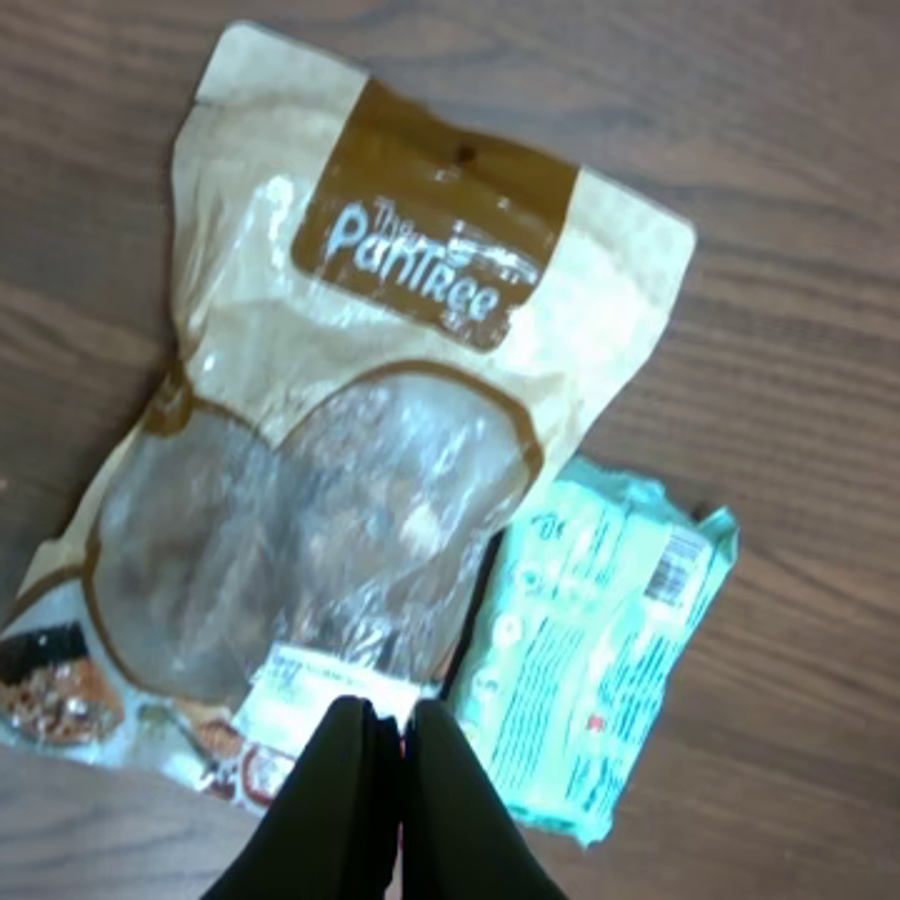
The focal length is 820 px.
If the wrist camera were aimed at the Pantree pouch at [426, 278], which way should it pan to aim at the teal packet at [611, 571], right or left?
=> right
Suppose the teal packet at [611, 571] and the Pantree pouch at [426, 278] trade spots. Would the teal packet at [611, 571] then be the one farther right in the image?
=> no
